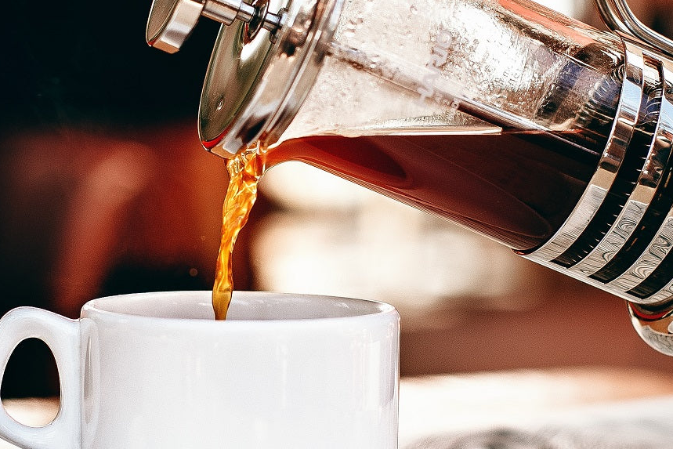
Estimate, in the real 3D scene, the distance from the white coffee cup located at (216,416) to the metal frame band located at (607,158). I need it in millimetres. about 130 mm
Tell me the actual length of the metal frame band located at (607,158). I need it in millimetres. about 63 mm
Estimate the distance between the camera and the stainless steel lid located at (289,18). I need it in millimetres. about 464 mm
